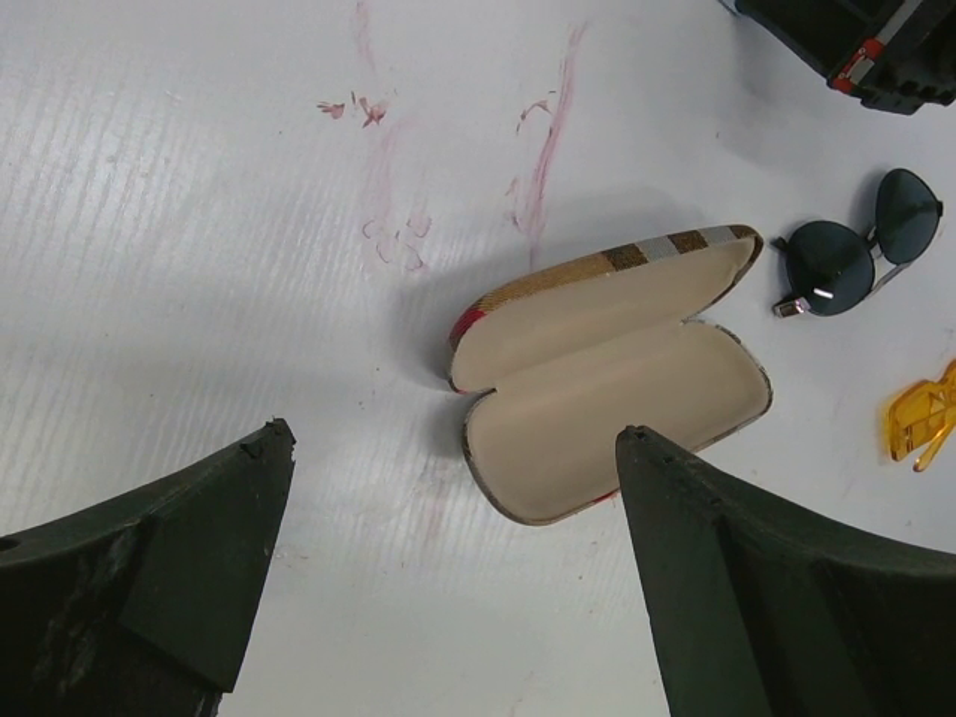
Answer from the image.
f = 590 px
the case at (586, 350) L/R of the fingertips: right
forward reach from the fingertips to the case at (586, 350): 105 millimeters
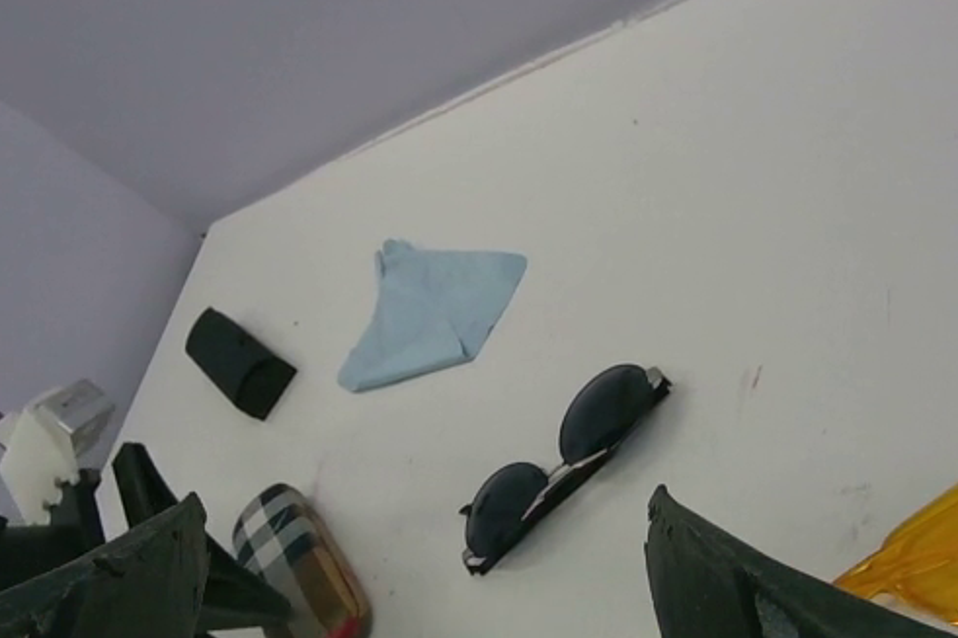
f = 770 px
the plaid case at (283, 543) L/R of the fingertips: left
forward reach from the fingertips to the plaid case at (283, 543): 173 millimeters
